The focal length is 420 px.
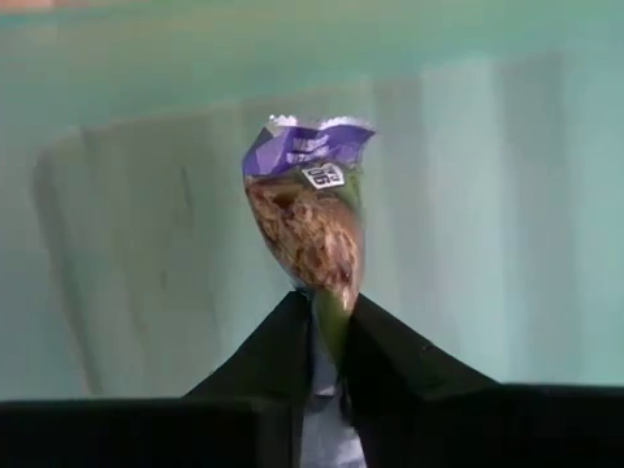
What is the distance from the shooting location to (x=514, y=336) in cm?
17.2

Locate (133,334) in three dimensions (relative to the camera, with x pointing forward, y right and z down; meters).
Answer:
(0.130, -0.057, 0.032)

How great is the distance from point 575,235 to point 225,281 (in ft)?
0.45

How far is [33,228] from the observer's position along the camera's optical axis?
0.12 metres

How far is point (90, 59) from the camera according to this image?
0.12 meters

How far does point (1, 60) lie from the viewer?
0.362 feet

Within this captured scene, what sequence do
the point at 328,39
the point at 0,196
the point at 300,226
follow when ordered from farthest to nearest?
the point at 328,39 > the point at 0,196 > the point at 300,226

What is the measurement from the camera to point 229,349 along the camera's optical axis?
0.14 meters

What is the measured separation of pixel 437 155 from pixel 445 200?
17mm

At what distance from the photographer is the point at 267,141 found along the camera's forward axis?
0.315 ft

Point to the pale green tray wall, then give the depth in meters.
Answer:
(536, 195), 0.166 meters

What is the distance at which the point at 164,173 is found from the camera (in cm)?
12.6

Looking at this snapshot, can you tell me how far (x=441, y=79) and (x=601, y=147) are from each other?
0.244ft

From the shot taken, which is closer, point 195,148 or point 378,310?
point 378,310

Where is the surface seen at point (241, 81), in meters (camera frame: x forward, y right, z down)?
(0.129, -0.022, -0.048)

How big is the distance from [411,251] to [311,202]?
0.07 metres

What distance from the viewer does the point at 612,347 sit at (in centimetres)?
18.7

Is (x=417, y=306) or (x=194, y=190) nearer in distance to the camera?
(x=194, y=190)
